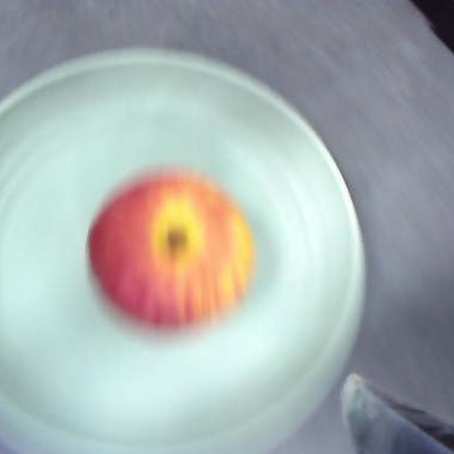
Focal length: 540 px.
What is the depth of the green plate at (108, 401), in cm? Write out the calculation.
Real span ~ 22.1 cm
Edge pixels: (13, 92), (271, 447)
Span in pixels = sqrt((271 - 13)**2 + (447 - 92)**2) = 439 px
Depth = focal length * real span / span in pixels = 540 * 22.1 / 439 = 27.2 cm
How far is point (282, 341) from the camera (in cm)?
26.5
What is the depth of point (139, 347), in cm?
26.7
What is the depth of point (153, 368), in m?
0.265
